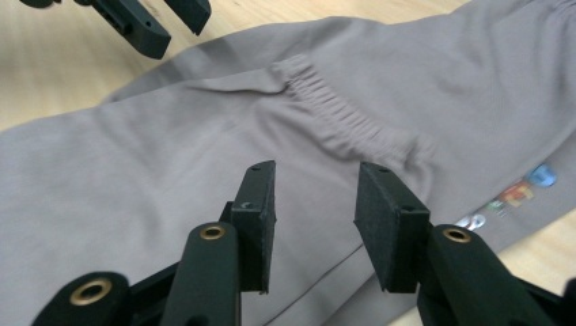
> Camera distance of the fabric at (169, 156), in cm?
19.6 centimetres
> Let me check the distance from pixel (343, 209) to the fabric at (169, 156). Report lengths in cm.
11.8 centimetres
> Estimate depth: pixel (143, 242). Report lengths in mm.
161 millimetres
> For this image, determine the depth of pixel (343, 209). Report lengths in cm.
17.2 centimetres
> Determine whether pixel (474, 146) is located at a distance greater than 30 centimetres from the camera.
no
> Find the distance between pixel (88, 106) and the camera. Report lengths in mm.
226 millimetres
